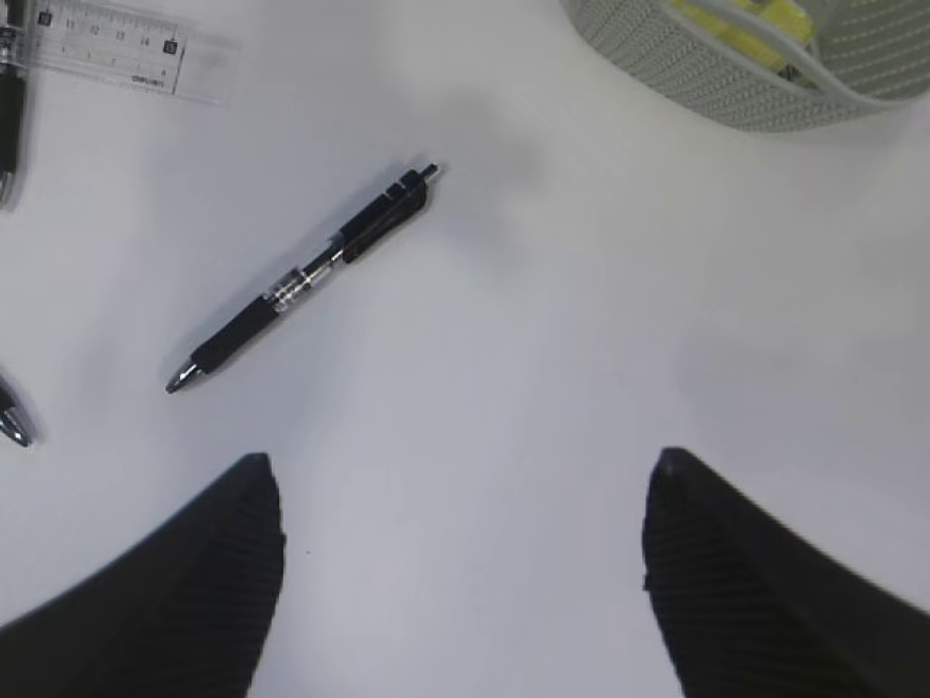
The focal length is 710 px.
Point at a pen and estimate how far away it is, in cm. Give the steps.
Position in the image: (404, 199)
Endpoints: (171, 393), (439, 170)
Span in pixels = sqrt((439 - 171)^2 + (393 - 170)^2) = 349 px
Actual span: about 15.0 cm
Distance = focal length * actual span / span in pixels = 710 * 15.0 / 349 = 30.5 cm
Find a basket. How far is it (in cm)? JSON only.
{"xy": [866, 66], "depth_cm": 31.2}
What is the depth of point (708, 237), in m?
0.345
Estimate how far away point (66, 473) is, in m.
0.294
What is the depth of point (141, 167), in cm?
30.2
